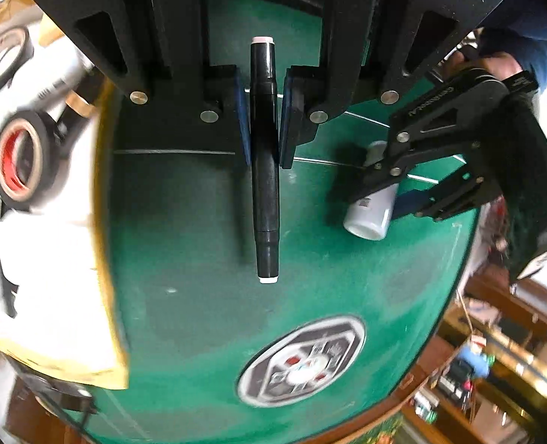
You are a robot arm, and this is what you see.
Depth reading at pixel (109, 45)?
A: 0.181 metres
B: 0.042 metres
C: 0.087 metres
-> B
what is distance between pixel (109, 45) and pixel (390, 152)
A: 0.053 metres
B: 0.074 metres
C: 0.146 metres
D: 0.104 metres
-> C
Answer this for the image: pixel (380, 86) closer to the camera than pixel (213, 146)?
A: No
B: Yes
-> B
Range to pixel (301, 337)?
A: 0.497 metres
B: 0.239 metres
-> B
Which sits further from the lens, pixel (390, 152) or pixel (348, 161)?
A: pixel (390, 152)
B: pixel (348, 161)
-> B
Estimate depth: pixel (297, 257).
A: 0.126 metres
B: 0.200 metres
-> B
